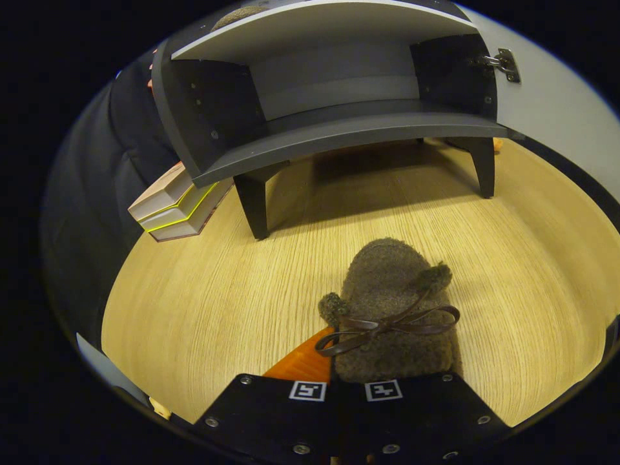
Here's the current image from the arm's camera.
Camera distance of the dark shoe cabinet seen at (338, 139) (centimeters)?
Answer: Measured from the camera, the dark shoe cabinet seen at (338, 139) is 15.5 cm away.
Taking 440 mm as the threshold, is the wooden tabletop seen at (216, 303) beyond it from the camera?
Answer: no
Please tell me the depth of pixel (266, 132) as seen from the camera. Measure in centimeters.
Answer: The camera is separated from pixel (266, 132) by 25.1 cm.
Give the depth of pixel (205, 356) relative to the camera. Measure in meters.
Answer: In this image, the depth of pixel (205, 356) is roughly 0.153 m.
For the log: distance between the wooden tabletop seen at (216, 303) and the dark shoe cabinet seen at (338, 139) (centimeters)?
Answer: Taking depth into account, the wooden tabletop seen at (216, 303) and the dark shoe cabinet seen at (338, 139) are 21.9 cm apart.
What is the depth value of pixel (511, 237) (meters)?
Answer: Pixel (511, 237) is at a depth of 0.145 m.
